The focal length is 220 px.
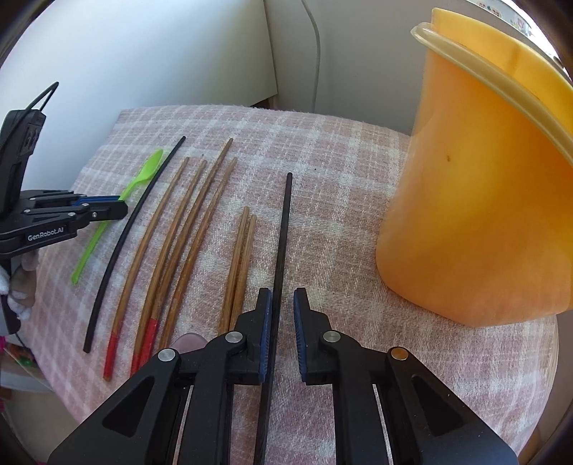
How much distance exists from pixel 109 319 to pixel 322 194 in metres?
0.20

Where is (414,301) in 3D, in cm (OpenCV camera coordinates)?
(8.1, 4.0, 11.5)

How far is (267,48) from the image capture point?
34.5 cm

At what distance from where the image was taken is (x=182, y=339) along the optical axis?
0.12 metres

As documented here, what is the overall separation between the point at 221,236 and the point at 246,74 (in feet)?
1.37

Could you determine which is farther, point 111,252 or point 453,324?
point 111,252

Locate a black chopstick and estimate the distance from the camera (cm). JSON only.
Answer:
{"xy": [284, 221], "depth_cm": 15.4}

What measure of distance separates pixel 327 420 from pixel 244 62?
0.55 meters

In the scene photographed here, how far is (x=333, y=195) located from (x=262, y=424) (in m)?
0.17

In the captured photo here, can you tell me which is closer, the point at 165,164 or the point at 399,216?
the point at 399,216

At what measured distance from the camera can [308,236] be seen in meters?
0.15

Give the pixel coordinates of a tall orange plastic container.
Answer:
[483, 196]

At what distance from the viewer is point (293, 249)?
14.7cm

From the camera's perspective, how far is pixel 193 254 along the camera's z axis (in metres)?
0.15

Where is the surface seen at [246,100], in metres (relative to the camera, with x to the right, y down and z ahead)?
(-0.084, -0.317, 0.434)

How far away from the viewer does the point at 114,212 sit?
6.29 inches

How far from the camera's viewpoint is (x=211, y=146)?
19.9 cm

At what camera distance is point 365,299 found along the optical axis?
0.420ft
